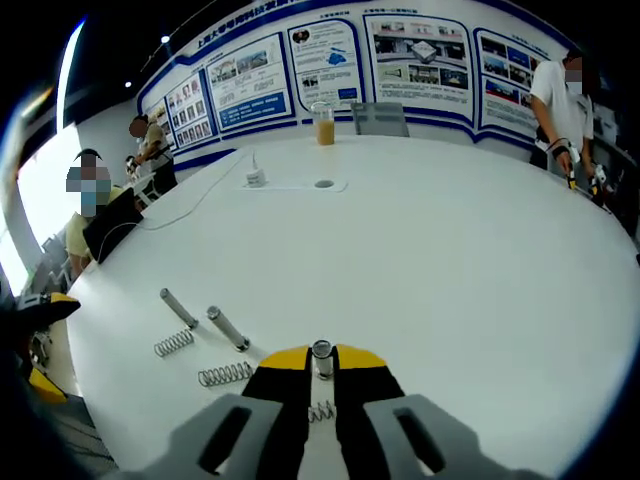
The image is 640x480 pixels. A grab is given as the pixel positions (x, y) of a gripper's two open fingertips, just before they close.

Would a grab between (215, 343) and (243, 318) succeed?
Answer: Yes

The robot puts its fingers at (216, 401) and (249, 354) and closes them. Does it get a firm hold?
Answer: No

